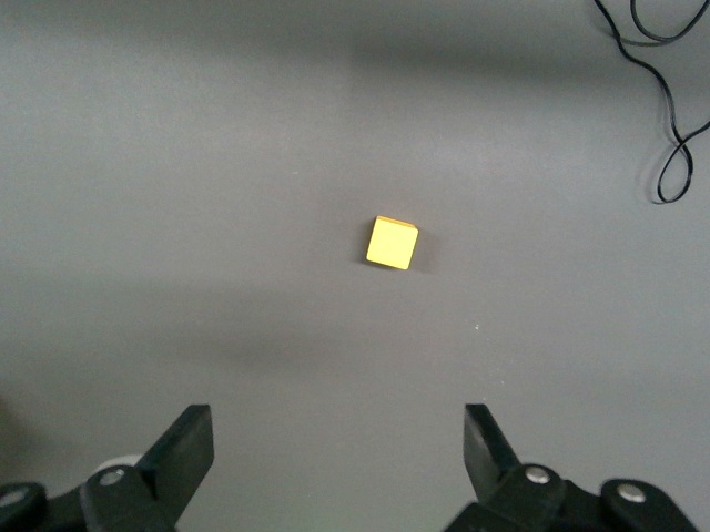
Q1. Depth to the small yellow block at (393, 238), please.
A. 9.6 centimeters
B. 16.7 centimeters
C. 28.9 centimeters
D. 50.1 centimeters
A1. D. 50.1 centimeters

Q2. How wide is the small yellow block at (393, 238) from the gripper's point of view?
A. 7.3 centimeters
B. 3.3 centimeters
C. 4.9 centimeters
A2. C. 4.9 centimeters

